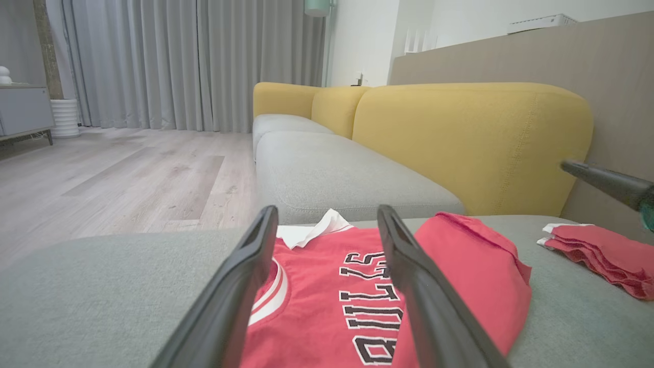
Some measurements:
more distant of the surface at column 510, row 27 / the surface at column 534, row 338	surface at column 510, row 27
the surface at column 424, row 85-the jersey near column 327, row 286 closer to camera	jersey near column 327, row 286
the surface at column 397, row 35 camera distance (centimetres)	169
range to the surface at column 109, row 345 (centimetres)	19
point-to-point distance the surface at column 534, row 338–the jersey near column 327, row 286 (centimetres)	20
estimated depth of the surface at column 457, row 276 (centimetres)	28
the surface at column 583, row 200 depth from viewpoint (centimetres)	72
